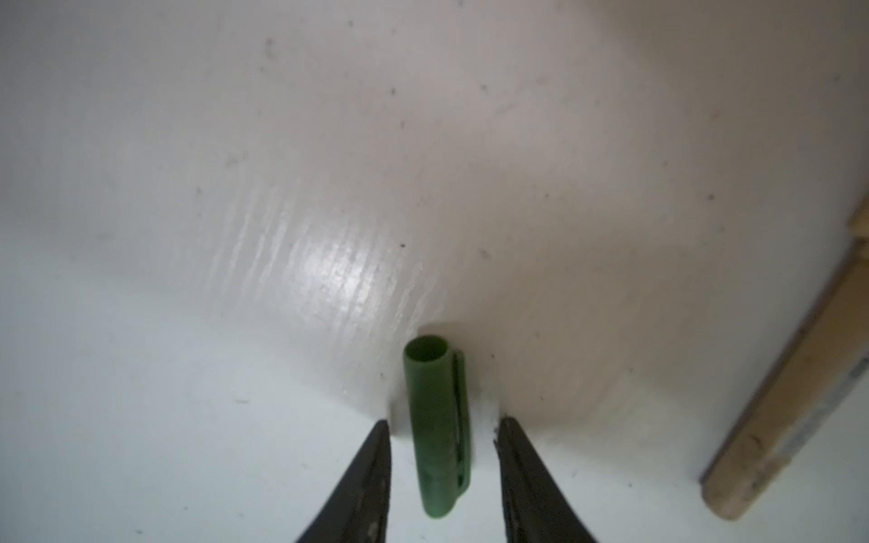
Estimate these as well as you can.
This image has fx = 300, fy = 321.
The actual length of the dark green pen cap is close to 54 mm.
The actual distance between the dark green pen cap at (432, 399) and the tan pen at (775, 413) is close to 95 mm.
